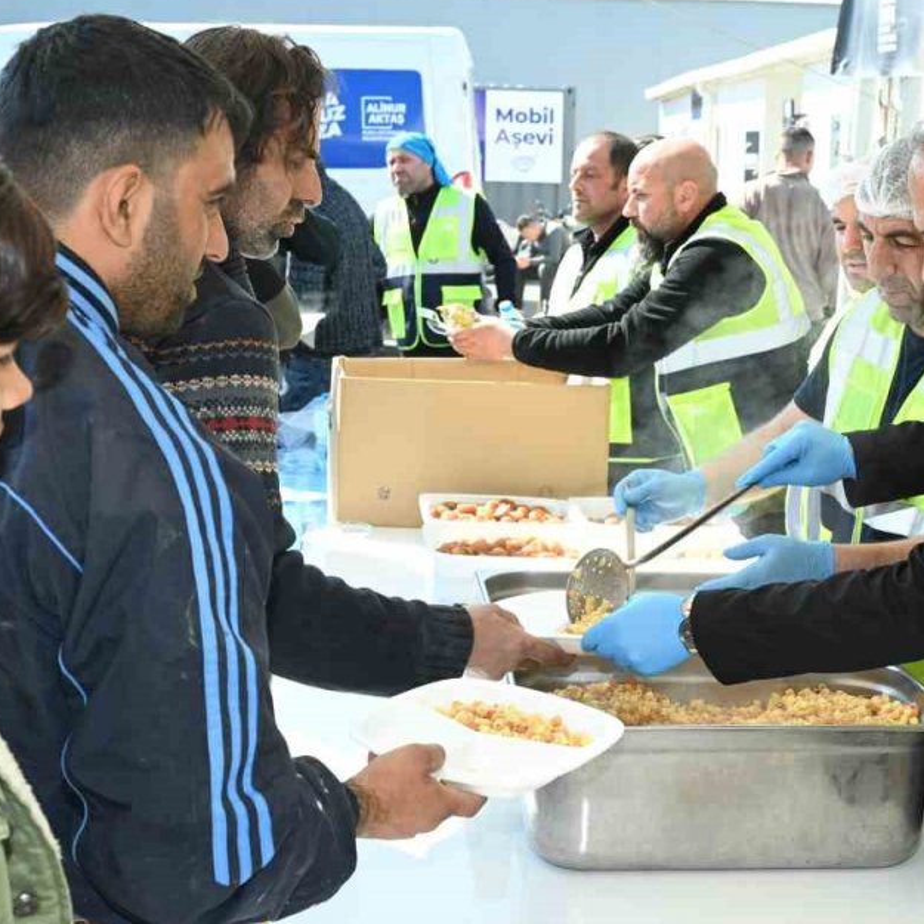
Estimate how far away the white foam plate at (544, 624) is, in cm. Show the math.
Endpoints: (496, 603), (580, 643)
True size ≈ 14.4 cm
Size in pixels = √((580 − 496)² + (643 − 603)²) = 93 px
Focal length ≈ 1500 px
Distance = focal length × true size ÷ size in pixels = 1500 × 14.4 ÷ 93 = 232.3 cm
